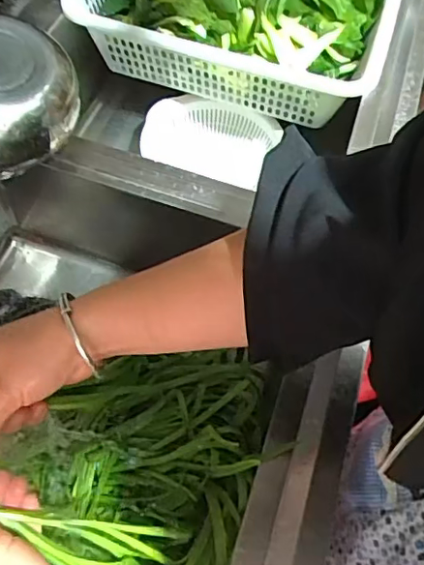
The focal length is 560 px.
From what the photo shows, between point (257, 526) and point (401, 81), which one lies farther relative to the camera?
point (401, 81)

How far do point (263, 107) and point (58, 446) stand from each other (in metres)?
0.53

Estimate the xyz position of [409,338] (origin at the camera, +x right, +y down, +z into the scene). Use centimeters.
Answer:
(11.3, 3.1, 32.2)

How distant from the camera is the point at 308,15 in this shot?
0.78 m

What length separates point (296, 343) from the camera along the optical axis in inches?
15.98

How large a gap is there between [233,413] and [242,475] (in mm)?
92

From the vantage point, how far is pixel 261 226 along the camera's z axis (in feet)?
1.20

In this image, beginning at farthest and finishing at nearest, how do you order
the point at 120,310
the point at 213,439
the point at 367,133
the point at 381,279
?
the point at 367,133, the point at 213,439, the point at 120,310, the point at 381,279

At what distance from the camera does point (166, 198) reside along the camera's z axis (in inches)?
23.72

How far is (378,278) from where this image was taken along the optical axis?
326 millimetres

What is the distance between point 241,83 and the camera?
0.77 metres

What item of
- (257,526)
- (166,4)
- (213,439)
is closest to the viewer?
(257,526)

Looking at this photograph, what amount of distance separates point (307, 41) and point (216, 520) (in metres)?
0.62

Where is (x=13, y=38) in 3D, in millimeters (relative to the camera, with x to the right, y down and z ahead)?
(-200, -246, 549)

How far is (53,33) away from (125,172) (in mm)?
341

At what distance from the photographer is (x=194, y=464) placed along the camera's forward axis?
534 millimetres

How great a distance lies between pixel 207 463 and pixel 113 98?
664 millimetres

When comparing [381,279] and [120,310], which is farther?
[120,310]

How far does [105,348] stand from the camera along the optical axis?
1.323ft

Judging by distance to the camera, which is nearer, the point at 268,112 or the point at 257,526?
the point at 257,526

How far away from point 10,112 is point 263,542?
44.0cm

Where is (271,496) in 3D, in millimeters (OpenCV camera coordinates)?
(49, 173, 471)

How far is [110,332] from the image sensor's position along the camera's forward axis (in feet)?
1.29
